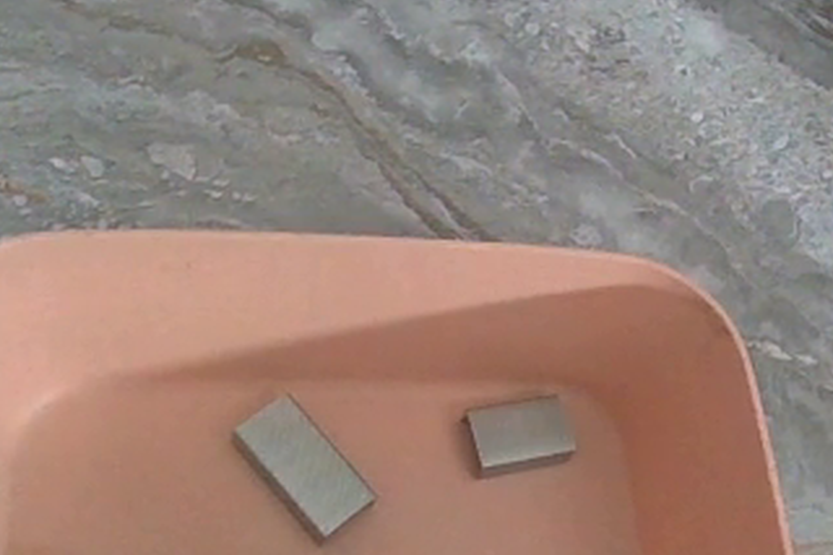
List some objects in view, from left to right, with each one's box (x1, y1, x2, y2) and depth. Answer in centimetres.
1. gray metal block: [234, 396, 375, 539], 18.5 cm
2. gray metal block: [466, 396, 575, 477], 19.8 cm

